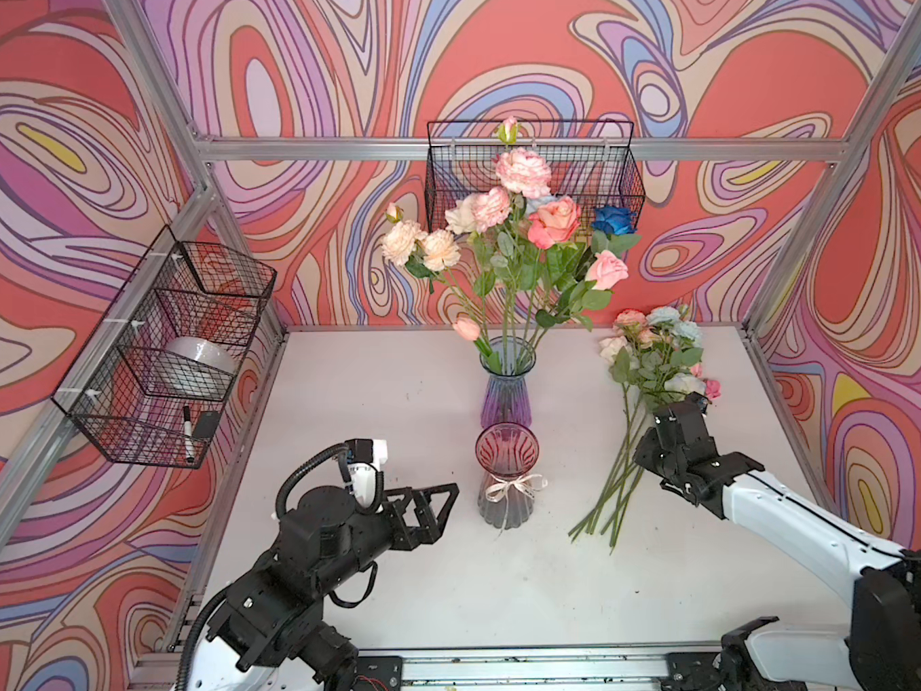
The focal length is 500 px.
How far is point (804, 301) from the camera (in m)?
1.092
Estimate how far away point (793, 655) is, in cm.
57.4
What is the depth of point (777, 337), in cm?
120.0
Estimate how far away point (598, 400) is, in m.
1.120
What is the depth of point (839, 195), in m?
0.990
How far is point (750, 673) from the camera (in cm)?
65.5
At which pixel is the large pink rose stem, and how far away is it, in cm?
(550, 230), 73.5 cm
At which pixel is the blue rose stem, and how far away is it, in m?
(613, 229), 0.794 m
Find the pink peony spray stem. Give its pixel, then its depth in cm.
(518, 173), 66.0 cm
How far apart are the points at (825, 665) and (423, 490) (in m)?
0.473
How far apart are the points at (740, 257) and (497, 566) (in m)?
0.878
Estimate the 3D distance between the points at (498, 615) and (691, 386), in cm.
59.2
